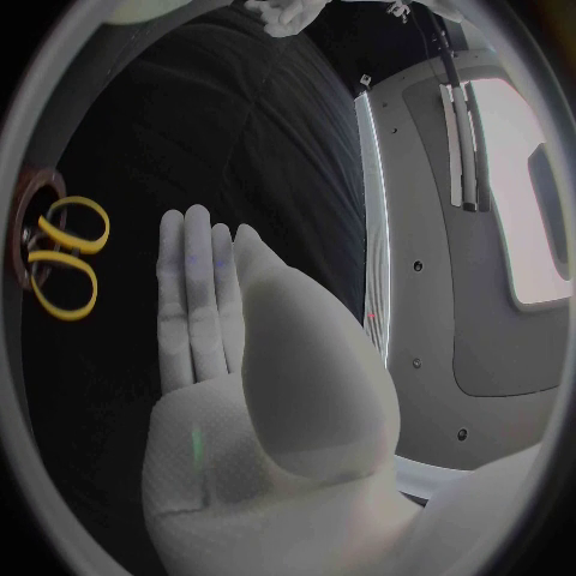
Estimate the distance that separates pixel (322, 174) and pixel (239, 220). I need it in centimeters. Round it. Use a full sentence. Measured in 3D, the distance from pixel (322, 174) to pixel (239, 220) is 74 centimeters.
Estimate the distance that separates pixel (402, 312) and pixel (306, 225). I need it in centimeters. Round it. Use a full sentence. Measured in 3D, the distance from pixel (402, 312) to pixel (306, 225) is 96 centimeters.
Estimate the distance that separates pixel (358, 211) and pixel (172, 135). I need it in centimeters. Round it. Use a full sentence. Measured in 3D, the distance from pixel (358, 211) to pixel (172, 135) is 149 centimeters.
